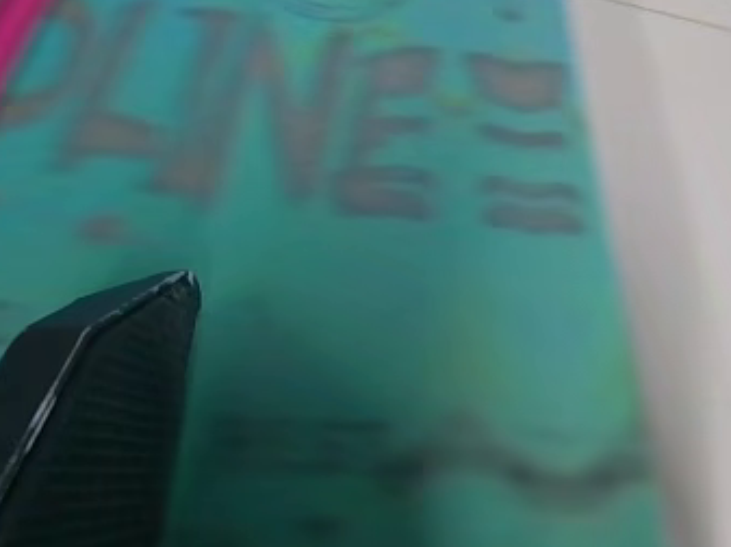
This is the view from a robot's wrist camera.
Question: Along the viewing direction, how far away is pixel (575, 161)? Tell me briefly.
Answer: From the viewpoint of this photo, pixel (575, 161) is 0.134 m away.

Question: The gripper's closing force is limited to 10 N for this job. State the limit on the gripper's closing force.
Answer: The closing force is limited to 10 N.

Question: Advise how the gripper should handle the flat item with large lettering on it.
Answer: Grip it gently by an edge so that its printed surface isn't scratched or bent.

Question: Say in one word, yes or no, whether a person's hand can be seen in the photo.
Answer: No.

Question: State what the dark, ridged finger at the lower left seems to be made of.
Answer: It seems to be made of black plastic or rubber.

